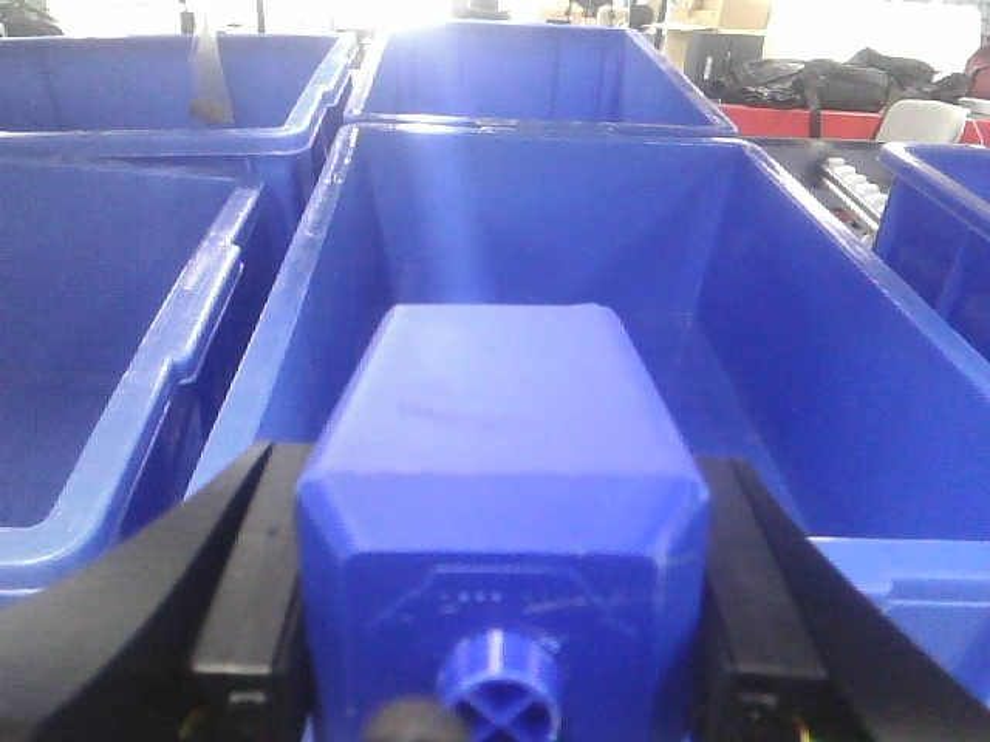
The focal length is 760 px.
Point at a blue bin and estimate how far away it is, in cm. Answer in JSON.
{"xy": [480, 73], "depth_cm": 103.1}
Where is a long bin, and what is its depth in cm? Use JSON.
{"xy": [795, 359], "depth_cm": 53.2}
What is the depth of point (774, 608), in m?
0.081
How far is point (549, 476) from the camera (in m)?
0.080
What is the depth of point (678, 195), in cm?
66.7
